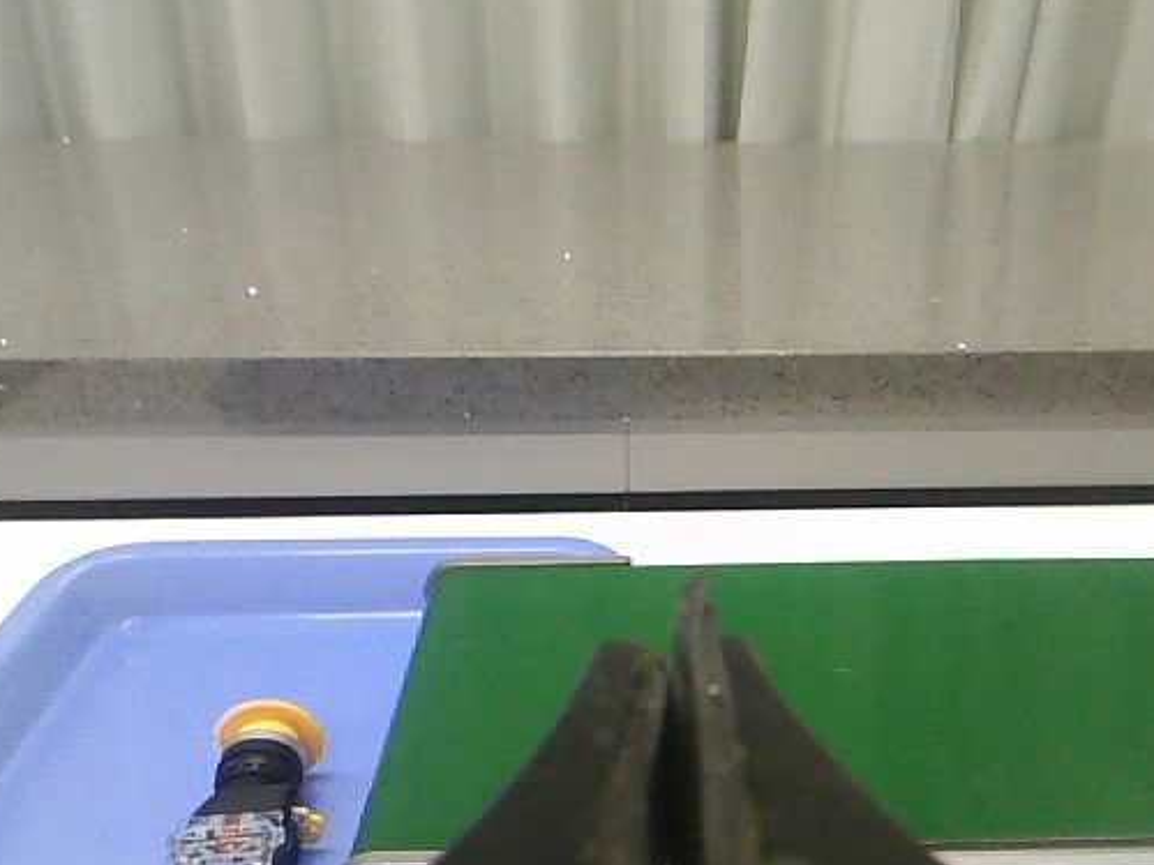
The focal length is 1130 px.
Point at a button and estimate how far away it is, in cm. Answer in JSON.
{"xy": [248, 801], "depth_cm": 38.3}
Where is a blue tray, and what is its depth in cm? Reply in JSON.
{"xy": [68, 647], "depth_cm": 48.8}
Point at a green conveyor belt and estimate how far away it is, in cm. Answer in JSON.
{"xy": [922, 688], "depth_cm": 37.9}
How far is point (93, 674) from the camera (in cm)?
48.8
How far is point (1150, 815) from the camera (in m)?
0.324
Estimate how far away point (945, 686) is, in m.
0.380
